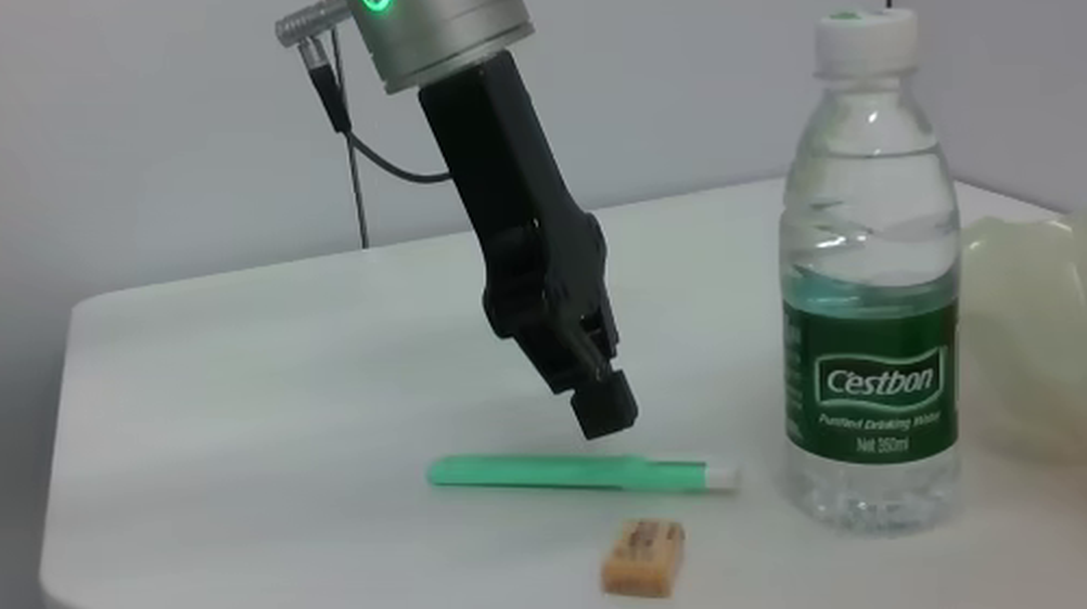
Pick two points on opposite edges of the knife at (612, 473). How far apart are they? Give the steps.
True span ≈ 12.7 cm
Edge pixels: (428, 473), (740, 473)
Span in the image = 740 - 428 = 312 px
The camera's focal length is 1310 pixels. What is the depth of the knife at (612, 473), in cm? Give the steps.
Distance = focal length * true span / span in the image = 1310 * 12.7 / 312 = 53.3 cm
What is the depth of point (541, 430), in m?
0.58
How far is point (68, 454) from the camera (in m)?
0.60
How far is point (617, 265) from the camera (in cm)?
80.8
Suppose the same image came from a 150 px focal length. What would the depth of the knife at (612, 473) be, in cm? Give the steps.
Distance = focal length * true span / span in the image = 150 * 12.7 / 312 = 6.1 cm
